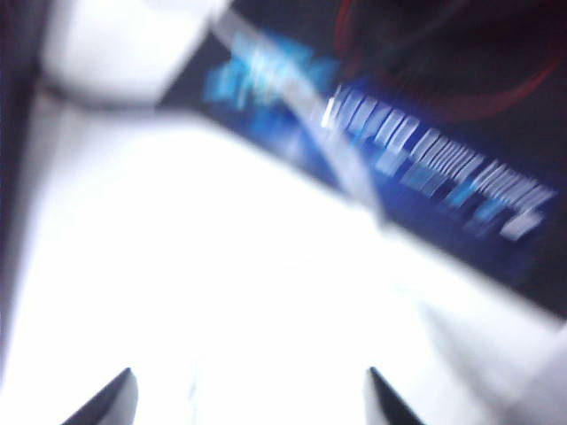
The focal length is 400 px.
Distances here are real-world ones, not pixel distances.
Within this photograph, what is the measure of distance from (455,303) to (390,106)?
4.10 inches

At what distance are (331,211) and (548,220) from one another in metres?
0.10

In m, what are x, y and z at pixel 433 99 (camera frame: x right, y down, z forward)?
(0.076, -0.059, 0.213)

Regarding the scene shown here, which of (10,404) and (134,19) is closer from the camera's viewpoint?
(10,404)

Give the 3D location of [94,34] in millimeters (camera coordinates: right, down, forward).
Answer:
(-126, -114, 262)

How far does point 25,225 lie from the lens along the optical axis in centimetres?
21.6

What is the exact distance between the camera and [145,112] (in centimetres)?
23.5

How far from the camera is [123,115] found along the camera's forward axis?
0.24 meters

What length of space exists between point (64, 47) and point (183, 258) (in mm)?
168

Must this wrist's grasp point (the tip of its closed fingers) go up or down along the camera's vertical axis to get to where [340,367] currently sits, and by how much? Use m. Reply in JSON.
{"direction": "down", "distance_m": 0.032}

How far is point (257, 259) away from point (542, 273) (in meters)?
0.13

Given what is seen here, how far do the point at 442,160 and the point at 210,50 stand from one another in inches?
5.85

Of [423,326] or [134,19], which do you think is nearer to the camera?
[423,326]

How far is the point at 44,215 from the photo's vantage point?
217 millimetres

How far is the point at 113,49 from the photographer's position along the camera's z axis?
256 millimetres

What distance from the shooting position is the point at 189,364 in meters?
0.18

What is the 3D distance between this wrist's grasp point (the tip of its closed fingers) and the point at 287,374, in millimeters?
92

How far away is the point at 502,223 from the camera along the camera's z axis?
0.621ft

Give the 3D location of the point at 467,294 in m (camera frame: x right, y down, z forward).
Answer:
(0.082, 0.038, 0.186)

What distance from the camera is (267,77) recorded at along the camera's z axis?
0.737 feet

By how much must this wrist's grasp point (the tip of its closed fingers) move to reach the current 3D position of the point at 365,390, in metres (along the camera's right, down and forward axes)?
(0.042, 0.041, 0.080)

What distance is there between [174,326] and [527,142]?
0.20 meters

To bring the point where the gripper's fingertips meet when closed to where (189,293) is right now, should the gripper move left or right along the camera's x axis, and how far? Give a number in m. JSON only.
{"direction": "left", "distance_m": 0.039}

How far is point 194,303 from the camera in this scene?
195mm
